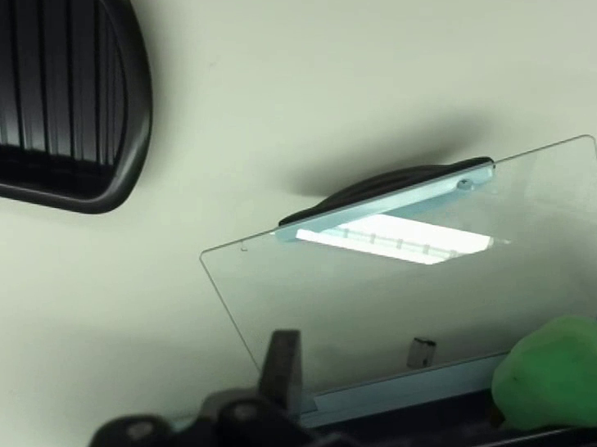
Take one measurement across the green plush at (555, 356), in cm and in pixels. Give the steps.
True span ≈ 6.3 cm
Opposite edges: (554, 319), (559, 425)
Span in pixels = sqrt((559 - 554)^2 + (425 - 319)^2) = 106 px
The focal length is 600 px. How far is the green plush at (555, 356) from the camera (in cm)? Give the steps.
Depth = focal length * true span / span in pixels = 600 * 6.3 / 106 = 35.7 cm
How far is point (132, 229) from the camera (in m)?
0.434
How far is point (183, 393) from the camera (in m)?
0.499
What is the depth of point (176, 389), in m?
0.498
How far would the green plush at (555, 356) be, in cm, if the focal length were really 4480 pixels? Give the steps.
Depth = focal length * true span / span in pixels = 4480 * 6.3 / 106 = 266.3 cm
